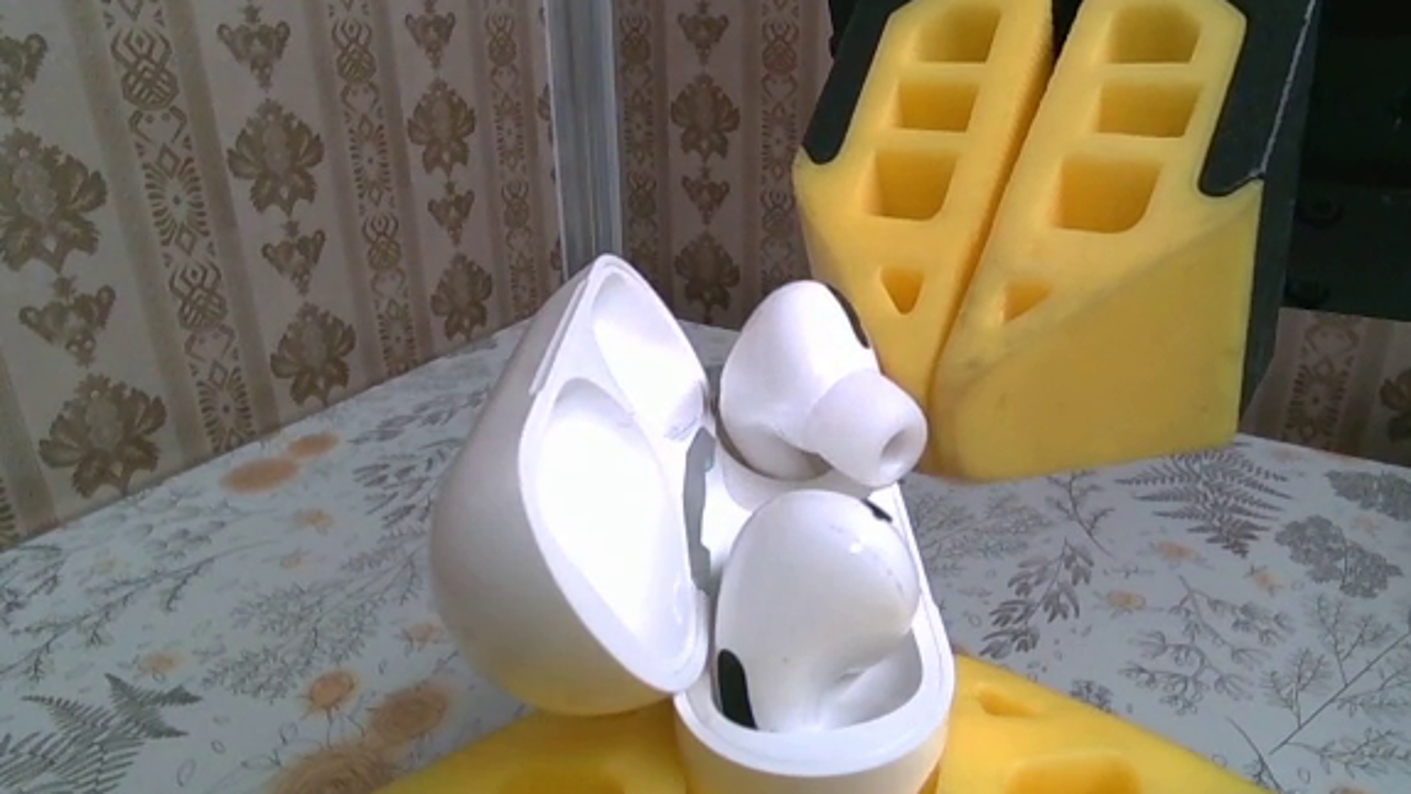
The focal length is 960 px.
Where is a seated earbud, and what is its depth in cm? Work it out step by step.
Position in the image: (817, 598)
Opposite edges: (718, 590), (904, 637)
Size in pixels = √((904 − 718)² + (637 − 590)²) = 192 px
True size ≈ 1.4 cm
Distance = focal length × true size / size in pixels = 960 × 1.4 / 192 = 7.0 cm
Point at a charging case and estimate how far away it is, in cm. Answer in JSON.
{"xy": [593, 505], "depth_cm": 7.0}
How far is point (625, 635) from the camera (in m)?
0.061
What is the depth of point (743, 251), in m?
0.836
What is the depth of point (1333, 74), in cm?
13.5
